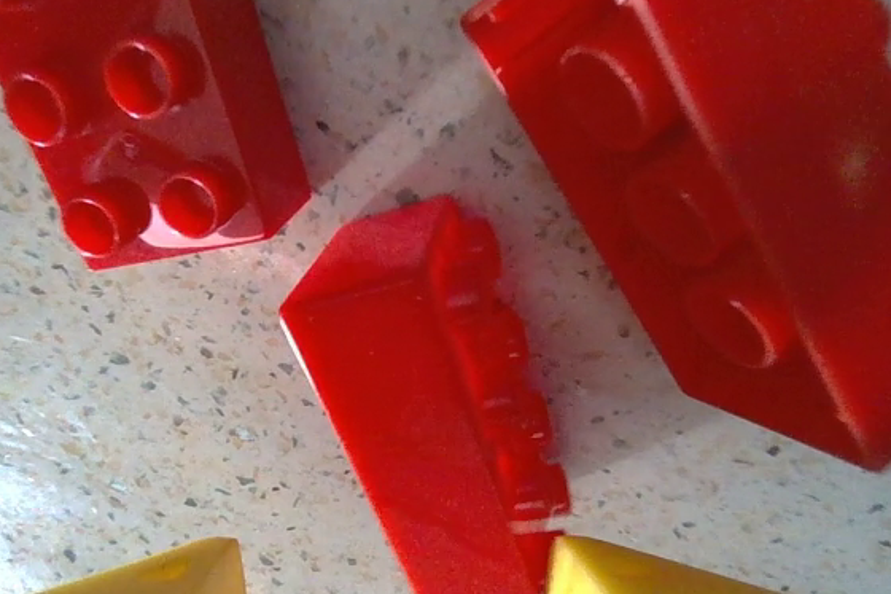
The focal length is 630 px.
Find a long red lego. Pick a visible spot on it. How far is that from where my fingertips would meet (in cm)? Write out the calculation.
Where the fingertips would meet: at (393, 567), depth: about 9.3 cm
Long red lego: at (129, 54), depth: about 7.5 cm
Ahead = object depth - fingertip depth = 7.5 - 9.3 = -1.8 cm
Right of the fingertips: about -3.2 cm
Down from the fingertips: about -6.9 cm
Straight-line distance = sqrt(ahead^2 + right^2 + down^2) = sqrt((-1.8)^2 + (-3.2)^2 + (-6.9)^2) = 7.8 cm
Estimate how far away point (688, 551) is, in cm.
12.3
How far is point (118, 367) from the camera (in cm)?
13.0
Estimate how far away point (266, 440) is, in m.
0.13
